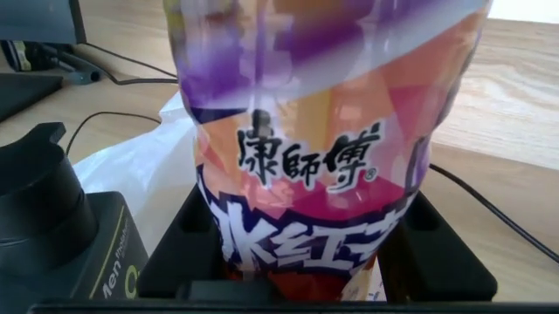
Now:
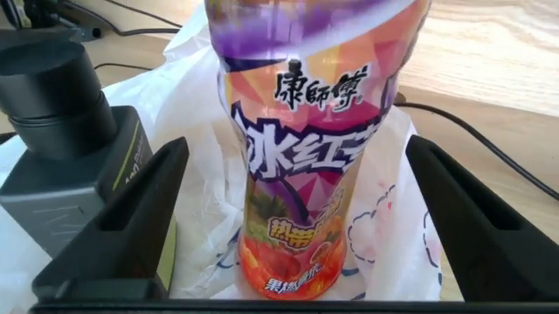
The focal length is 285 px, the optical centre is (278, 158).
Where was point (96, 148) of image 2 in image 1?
[73, 255]
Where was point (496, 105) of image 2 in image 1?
[494, 157]
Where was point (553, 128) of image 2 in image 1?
[553, 184]
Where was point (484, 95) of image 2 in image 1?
[481, 146]
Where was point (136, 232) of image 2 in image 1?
on the gripper
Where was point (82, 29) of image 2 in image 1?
[81, 72]
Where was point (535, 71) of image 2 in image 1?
[530, 125]
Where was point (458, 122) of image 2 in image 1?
[458, 179]
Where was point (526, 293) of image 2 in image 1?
on the gripper
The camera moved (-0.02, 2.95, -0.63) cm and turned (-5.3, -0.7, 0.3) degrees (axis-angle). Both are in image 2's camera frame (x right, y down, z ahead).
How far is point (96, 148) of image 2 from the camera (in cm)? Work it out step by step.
Same point in image 1: (73, 255)
Lens distortion: small
Corrected for the turn = (73, 255) rotated by (5.3, 0.7, -0.3) degrees = (84, 227)
Parallax in y = 227 - 148 = 79 px
Pixels from centre = 227 - 158 = 69 px
Depth = (focal length × move down - pixels from centre × move ahead) / parallax = (285 × 2.95 - 69 × (-0.63)) / 79 = (840.75 - (-43.47)) / 79 = 884.22 / 79 = 11.2 cm
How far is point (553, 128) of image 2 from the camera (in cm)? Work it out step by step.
Same point in image 1: (553, 184)
Lens distortion: small
Corrected for the turn = (553, 184) rotated by (5.3, 0.7, -0.3) degrees = (559, 156)
Parallax in y = 156 - 128 = 28 px
Pixels from centre = 156 - 158 = -2 px
Depth = (focal length × move down - pixels from centre × move ahead) / parallax = (285 × 2.95 - (-2) × (-0.63)) / 28 = (840.75 - 1.26) / 28 = 839.49 / 28 = 30.0 cm
